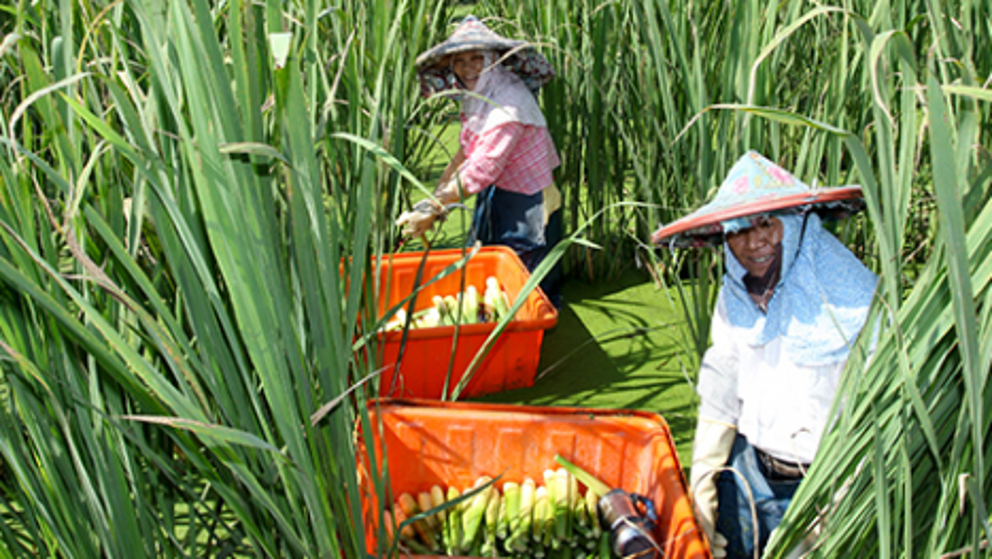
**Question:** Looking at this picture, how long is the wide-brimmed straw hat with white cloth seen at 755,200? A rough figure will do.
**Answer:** 0.4 metres

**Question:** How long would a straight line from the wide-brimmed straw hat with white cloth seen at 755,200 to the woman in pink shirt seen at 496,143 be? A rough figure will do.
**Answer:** 1.4 metres

